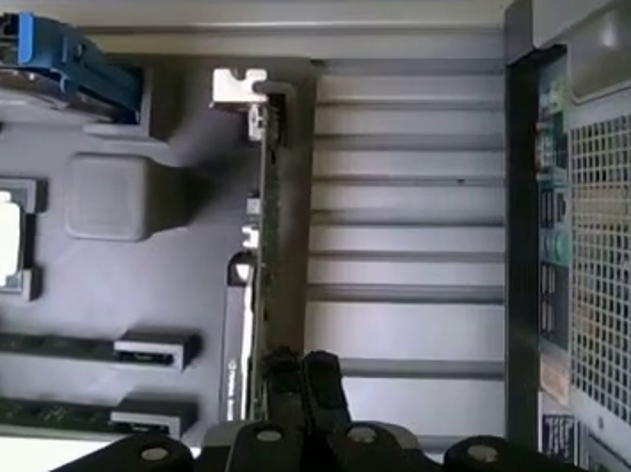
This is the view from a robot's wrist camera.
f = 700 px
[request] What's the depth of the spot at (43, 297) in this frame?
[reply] 364 mm.
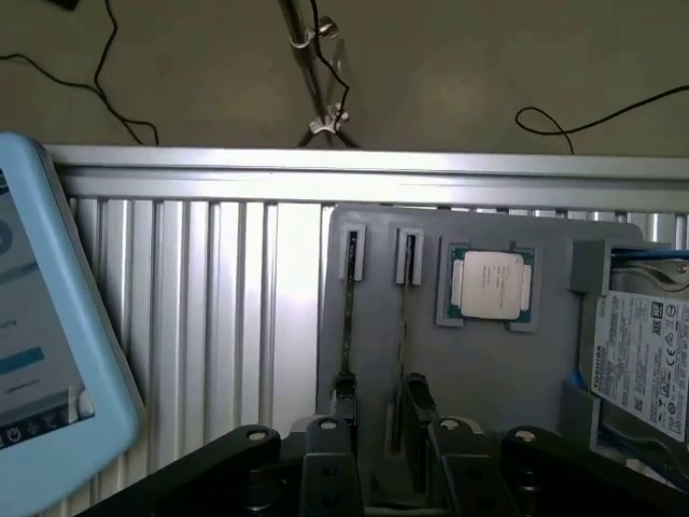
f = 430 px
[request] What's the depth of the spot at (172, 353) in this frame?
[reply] 293 mm.
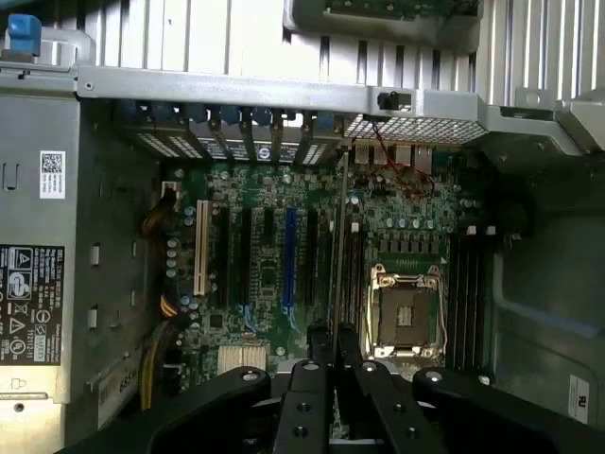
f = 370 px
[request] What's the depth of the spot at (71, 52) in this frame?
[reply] 230 mm.
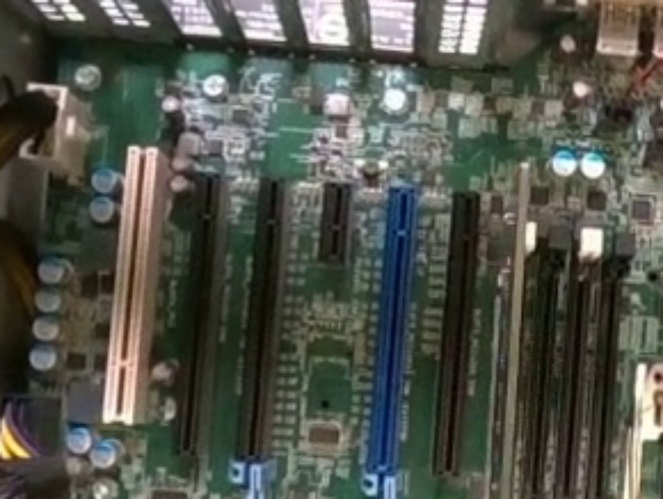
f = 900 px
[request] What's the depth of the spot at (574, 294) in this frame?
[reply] 283 mm.
